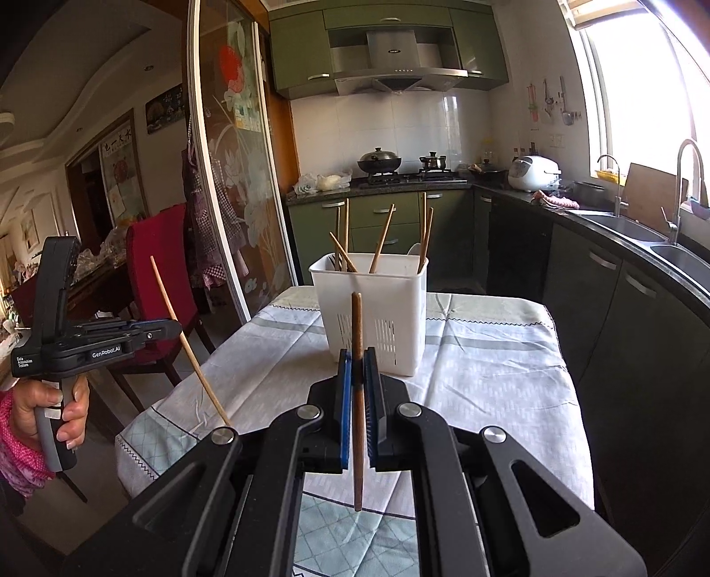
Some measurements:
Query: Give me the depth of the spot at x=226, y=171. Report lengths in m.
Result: 0.977m.
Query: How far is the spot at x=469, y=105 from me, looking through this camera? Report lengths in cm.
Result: 178.0cm.
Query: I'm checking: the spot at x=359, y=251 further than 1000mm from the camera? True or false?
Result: True.
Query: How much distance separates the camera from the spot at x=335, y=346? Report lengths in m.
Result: 0.392m.
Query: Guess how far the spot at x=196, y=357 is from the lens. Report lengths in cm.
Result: 159.5cm.
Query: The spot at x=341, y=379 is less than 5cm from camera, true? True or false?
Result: False.
